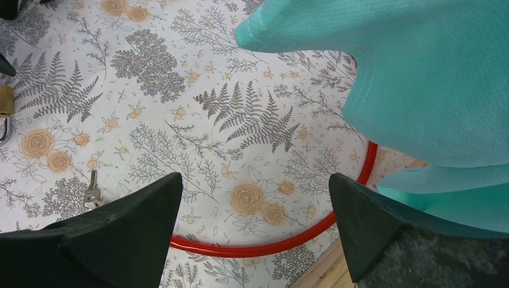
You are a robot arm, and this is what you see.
[request] find the forward offset of the teal shirt located at [420, 72] from the fingertips along the gripper's pointing direction
[reply] Estimated 12 mm.
[request] The teal shirt located at [420, 72] sits on which side of the fingers, left or right?
[reply] Easy: right.
